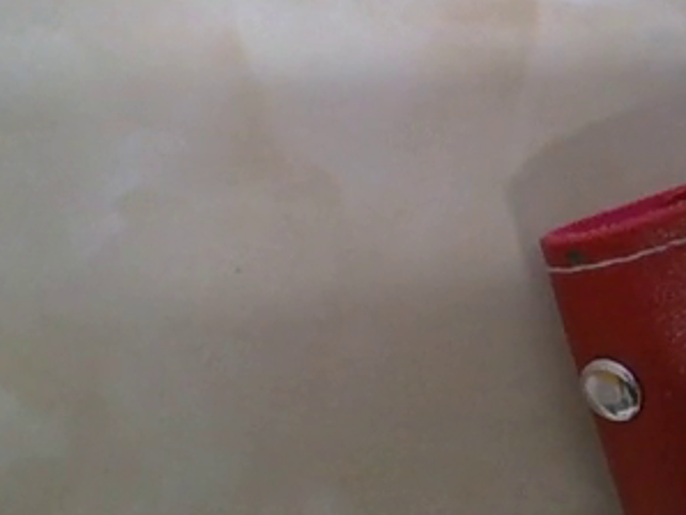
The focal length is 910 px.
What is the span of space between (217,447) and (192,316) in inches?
0.57

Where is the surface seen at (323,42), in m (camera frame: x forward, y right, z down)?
(0.094, -0.002, -0.023)

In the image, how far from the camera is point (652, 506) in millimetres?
92

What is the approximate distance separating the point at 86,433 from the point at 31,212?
2.4 centimetres

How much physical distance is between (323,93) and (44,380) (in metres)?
0.042

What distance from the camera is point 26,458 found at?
0.099 metres

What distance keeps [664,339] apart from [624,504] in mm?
21

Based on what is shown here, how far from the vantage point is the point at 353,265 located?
3.84 inches

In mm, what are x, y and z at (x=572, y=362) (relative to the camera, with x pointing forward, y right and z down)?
(100, 25, 12)

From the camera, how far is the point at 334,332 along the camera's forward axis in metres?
0.098

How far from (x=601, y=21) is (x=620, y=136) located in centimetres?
1.3

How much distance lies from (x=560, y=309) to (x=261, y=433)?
0.113 ft

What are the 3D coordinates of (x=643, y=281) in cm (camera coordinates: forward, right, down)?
(8.5, 2.9, 0.2)

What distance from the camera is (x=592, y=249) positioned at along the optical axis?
8.7 cm

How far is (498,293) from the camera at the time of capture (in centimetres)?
9.8

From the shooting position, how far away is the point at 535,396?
100mm

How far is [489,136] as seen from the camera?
9.6cm

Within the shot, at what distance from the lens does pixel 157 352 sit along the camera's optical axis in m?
0.098
